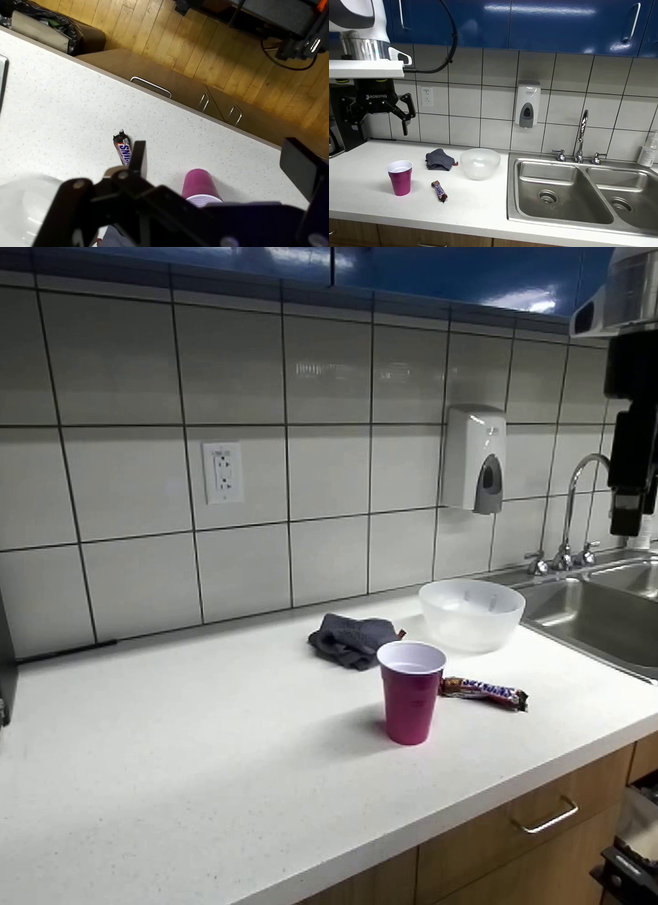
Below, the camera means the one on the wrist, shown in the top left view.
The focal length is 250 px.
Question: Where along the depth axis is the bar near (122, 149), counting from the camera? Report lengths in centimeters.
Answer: 49.1 cm

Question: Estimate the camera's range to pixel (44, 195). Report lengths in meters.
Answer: 0.549 m

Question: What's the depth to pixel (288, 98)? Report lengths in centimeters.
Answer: 139.0 cm

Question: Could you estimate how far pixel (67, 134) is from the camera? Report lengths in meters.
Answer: 0.512 m

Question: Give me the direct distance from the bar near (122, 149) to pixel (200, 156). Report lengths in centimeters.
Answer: 15.6 cm

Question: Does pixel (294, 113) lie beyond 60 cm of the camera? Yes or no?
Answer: yes

